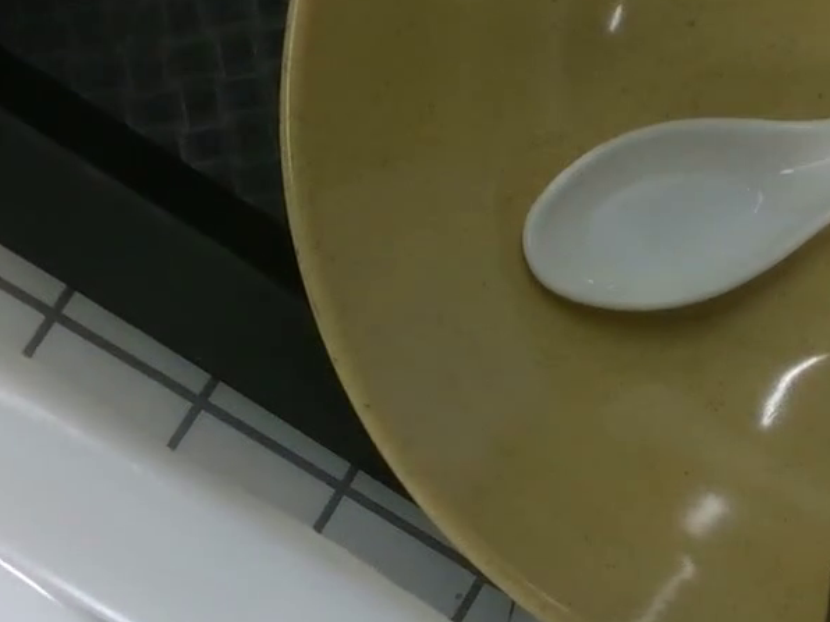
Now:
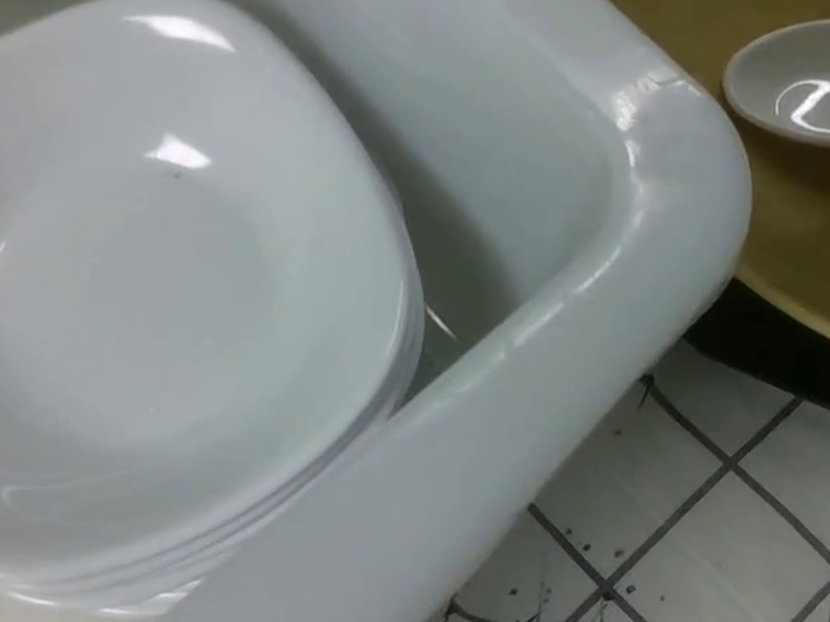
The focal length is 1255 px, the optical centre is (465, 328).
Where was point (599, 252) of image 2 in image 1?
out of view
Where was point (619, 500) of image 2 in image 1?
out of view
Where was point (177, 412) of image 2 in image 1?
out of view
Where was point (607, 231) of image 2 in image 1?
out of view
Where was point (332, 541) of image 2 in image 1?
out of view
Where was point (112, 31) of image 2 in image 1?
out of view
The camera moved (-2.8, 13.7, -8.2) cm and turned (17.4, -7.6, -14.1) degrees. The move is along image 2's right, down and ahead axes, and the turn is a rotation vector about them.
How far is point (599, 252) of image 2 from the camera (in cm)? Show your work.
Match in image 1: out of view, so can't triangulate
Estimated depth ≈ 20.1 cm
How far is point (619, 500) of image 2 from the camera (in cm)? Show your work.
Match in image 1: out of view, so can't triangulate
Estimated depth ≈ 33.4 cm
